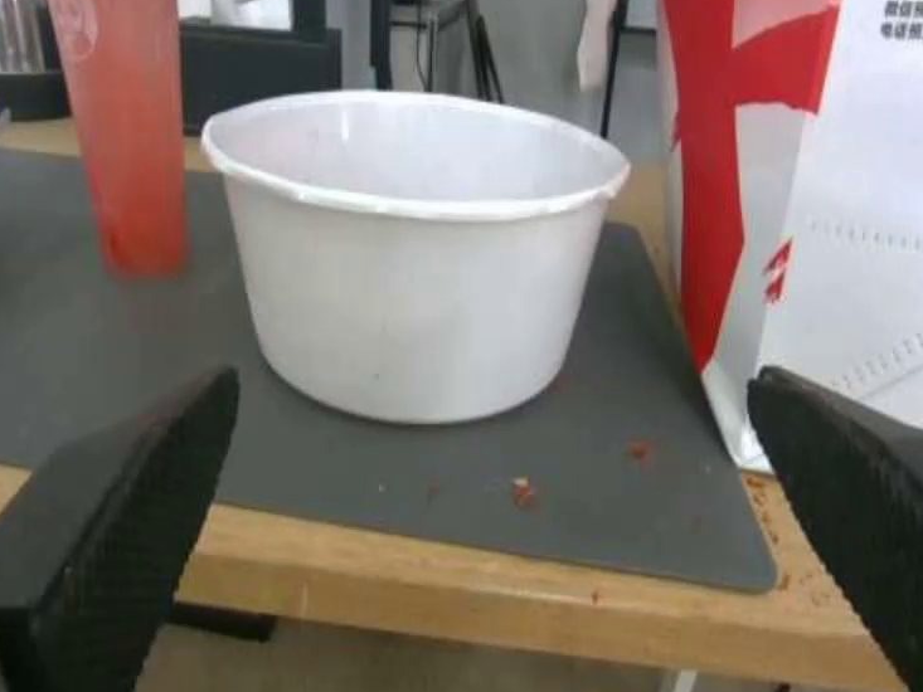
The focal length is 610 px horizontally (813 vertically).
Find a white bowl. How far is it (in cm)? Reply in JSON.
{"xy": [416, 230], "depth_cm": 25.0}
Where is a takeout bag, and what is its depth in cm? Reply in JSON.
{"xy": [853, 105], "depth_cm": 25.6}
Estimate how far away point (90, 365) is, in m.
0.338
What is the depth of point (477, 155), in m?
0.443
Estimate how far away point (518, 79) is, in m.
3.032
